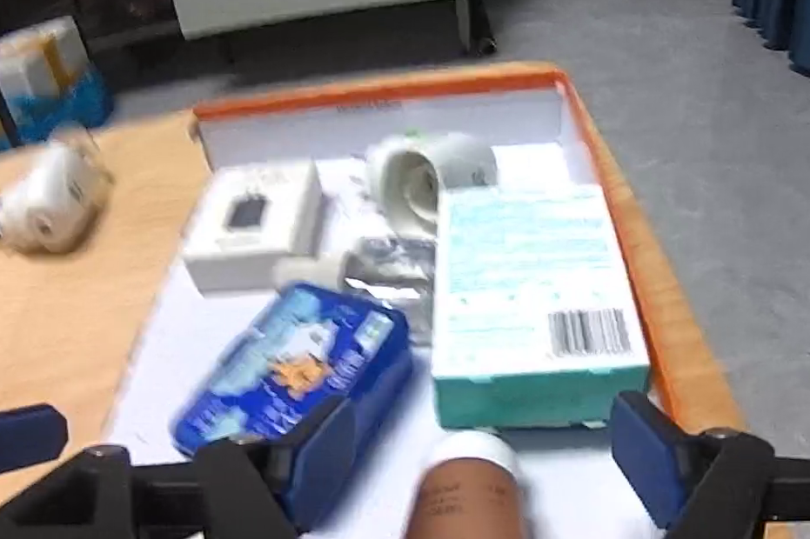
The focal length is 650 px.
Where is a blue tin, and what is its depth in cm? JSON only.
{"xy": [302, 366], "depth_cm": 22.9}
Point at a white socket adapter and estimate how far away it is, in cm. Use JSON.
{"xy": [428, 175], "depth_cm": 30.3}
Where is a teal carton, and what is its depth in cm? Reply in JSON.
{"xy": [528, 283], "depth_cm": 22.8}
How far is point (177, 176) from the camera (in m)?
0.408
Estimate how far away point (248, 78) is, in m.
1.455
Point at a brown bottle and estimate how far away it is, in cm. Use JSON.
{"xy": [471, 518], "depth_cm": 16.6}
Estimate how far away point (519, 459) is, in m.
0.229
